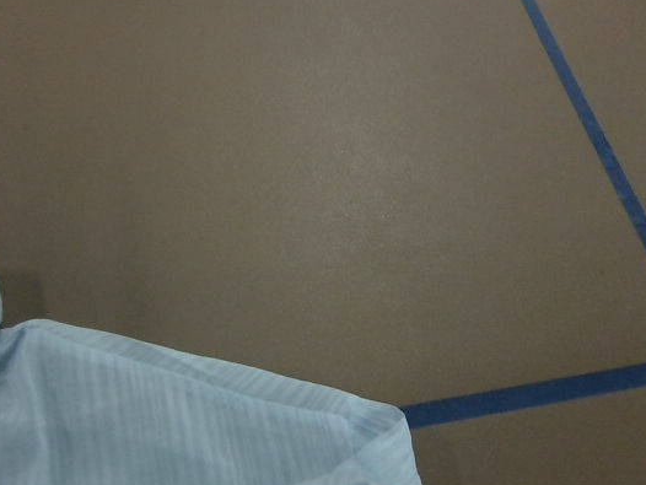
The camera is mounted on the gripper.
Operator: Find the depth of the spot at (152,49). (Unit: mm) Tell me briefly.
Robot: Maybe 347 millimetres.
Operator: How far off is the spot at (264,483) from the spot at (342,262) in mm? Tell me briefly.
Robot: approx 107 millimetres
Operator: Please tell me the depth of the spot at (135,371) as seen from the camera. (Unit: mm) Tell me briefly.
Robot: Roughly 252 millimetres.
